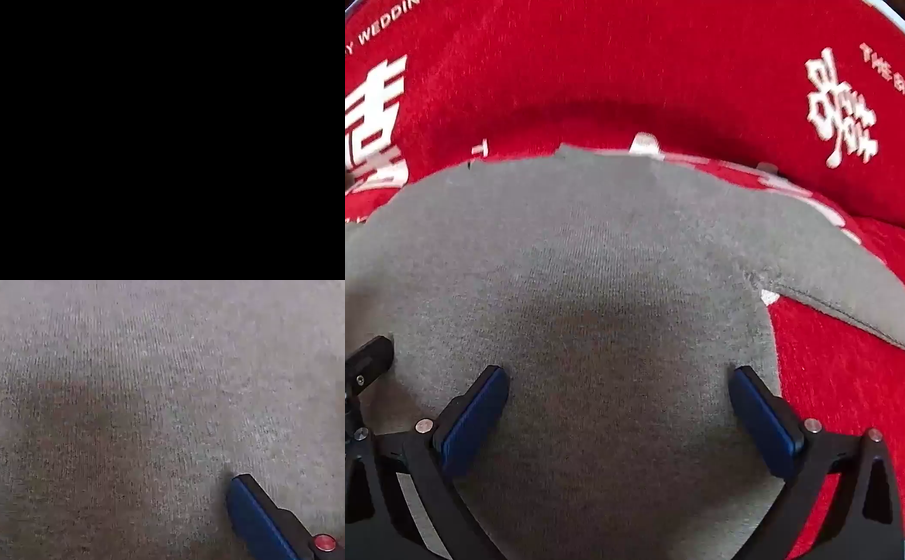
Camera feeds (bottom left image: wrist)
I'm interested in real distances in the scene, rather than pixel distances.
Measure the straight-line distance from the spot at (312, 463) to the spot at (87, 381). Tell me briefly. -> 11.1 centimeters or so.
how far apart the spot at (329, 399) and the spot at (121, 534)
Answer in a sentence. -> It comes to 13.0 centimeters.
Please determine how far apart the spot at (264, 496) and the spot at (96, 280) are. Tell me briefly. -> Estimated: 15.7 centimeters.
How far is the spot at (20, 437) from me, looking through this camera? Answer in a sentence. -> It's 11.1 centimeters away.
